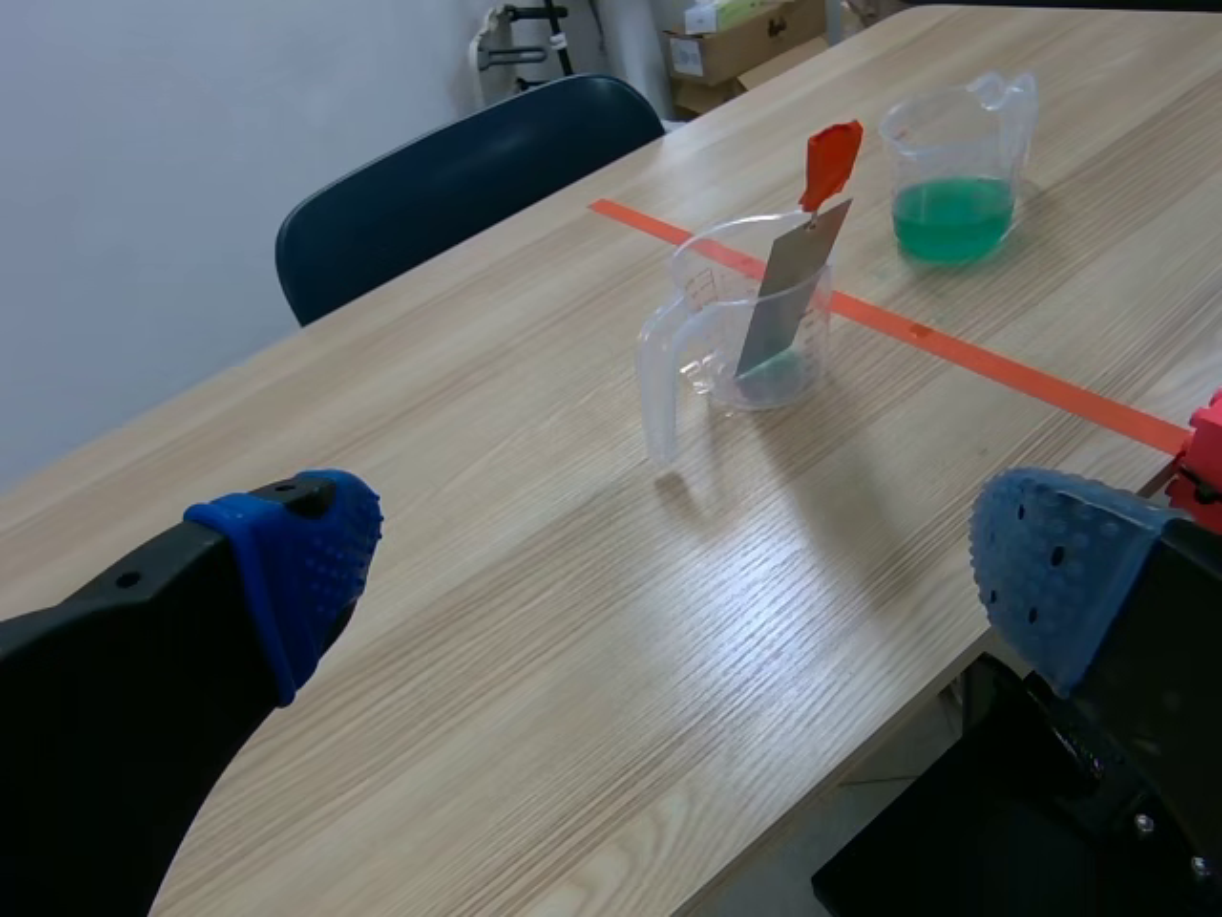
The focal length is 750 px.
Determine the physical width of the green cup seen at column 955, row 191.
A. 13.9 cm
B. 7.6 cm
C. 4.2 cm
B.
How long is the green cup seen at column 955, row 191 in actual size?
A. 24.8 cm
B. 12.0 cm
C. 5.8 cm
D. 51.2 cm
B.
What depth does the camera see the green cup seen at column 955, row 191 at?
A. 47.0 cm
B. 32.9 cm
A.
